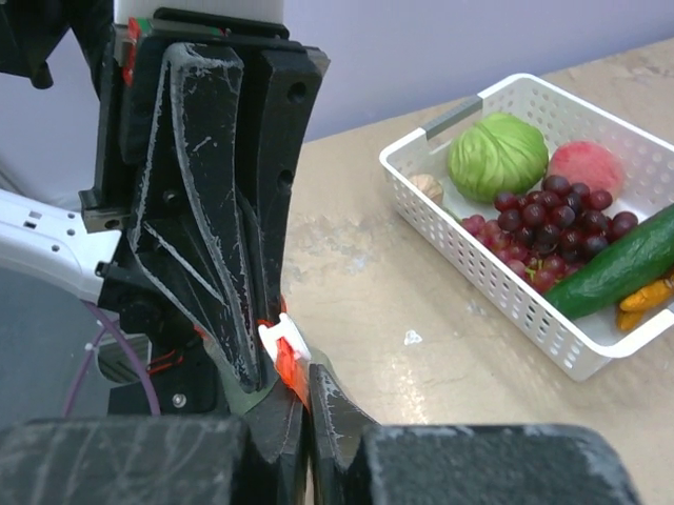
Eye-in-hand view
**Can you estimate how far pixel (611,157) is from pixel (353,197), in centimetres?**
27.9 cm.

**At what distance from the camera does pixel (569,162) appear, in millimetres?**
461 mm.

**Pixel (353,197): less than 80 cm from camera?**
Yes.

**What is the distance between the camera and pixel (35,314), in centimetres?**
55.1 cm.

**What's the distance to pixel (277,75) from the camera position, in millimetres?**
148 mm.

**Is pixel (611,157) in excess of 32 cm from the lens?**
Yes.

